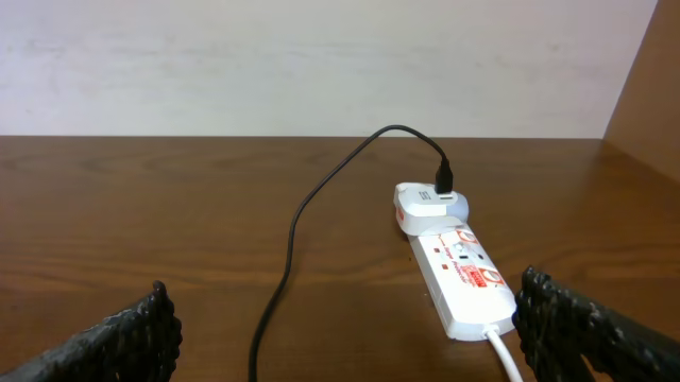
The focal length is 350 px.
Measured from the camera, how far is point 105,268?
1.074 feet

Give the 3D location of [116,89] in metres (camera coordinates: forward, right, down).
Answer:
(0.553, -0.357, -0.162)

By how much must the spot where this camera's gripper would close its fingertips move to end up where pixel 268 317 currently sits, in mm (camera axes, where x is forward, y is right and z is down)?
(191, -57, 72)

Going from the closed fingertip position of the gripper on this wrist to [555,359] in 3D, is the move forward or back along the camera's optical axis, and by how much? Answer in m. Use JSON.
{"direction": "back", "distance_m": 0.018}

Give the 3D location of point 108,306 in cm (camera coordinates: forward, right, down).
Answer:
(29.2, -19.5, 10.0)

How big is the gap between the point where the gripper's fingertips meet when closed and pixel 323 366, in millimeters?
184

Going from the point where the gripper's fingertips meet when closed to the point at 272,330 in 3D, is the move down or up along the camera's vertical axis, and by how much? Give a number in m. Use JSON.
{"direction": "down", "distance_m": 0.079}

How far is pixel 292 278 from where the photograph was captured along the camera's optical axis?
0.325 m

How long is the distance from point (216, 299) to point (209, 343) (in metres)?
0.043

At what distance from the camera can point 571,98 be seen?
2.002ft

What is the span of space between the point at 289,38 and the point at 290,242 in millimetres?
337

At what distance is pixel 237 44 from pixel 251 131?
0.471 feet

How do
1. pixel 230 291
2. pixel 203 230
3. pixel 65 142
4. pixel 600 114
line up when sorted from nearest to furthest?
pixel 230 291 < pixel 203 230 < pixel 65 142 < pixel 600 114

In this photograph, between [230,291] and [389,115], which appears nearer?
[230,291]

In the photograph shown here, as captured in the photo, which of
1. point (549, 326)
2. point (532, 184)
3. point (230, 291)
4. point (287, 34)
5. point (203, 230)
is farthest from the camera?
point (287, 34)

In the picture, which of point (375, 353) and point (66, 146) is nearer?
point (375, 353)

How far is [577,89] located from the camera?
1.978ft

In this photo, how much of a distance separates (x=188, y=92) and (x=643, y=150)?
2.485 feet

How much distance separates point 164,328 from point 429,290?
0.865ft

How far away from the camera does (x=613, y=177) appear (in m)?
0.519

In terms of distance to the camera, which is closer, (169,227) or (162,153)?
(169,227)

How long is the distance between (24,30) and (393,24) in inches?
21.50

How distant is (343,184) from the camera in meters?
0.478

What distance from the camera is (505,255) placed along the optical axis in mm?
362

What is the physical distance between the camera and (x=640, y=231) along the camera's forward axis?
1.328 feet

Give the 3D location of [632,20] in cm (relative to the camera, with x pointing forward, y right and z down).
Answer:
(54.8, 47.4, -27.1)

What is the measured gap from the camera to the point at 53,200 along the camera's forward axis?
16.69 inches
